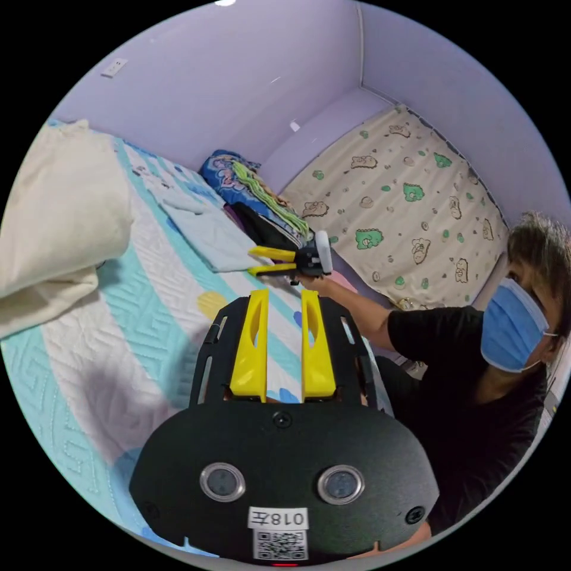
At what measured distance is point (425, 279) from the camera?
149.5 centimetres

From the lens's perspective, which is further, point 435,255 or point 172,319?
point 435,255

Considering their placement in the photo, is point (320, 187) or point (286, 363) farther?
point (320, 187)

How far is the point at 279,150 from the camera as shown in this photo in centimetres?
160.8

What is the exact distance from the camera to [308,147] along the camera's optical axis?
150.8 centimetres

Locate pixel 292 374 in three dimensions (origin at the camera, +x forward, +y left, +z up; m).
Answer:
(0.269, -0.009, -0.147)

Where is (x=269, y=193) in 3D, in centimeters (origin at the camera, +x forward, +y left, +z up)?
(128.7, 14.9, 82.9)

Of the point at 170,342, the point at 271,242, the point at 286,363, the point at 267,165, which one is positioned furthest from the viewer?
the point at 267,165

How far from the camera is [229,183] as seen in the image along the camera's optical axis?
1093 millimetres

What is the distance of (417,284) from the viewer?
5.039 ft

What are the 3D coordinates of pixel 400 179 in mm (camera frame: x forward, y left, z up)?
(1307, -1217, 1187)

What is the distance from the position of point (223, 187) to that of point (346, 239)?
119.9 cm

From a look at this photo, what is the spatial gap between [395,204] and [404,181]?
322 millimetres

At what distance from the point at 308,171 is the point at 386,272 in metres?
1.366

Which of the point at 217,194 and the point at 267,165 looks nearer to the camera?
the point at 217,194

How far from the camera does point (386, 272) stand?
1575 millimetres

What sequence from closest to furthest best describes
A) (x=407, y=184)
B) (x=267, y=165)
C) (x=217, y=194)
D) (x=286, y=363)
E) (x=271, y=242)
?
(x=286, y=363), (x=271, y=242), (x=217, y=194), (x=407, y=184), (x=267, y=165)

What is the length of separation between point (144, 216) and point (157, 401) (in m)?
0.351

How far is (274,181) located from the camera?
165.7cm

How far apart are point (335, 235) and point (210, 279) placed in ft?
4.934

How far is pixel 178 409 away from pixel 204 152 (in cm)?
169.0

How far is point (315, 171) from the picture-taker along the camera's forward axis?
4.984 ft

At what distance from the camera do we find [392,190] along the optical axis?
1.355m
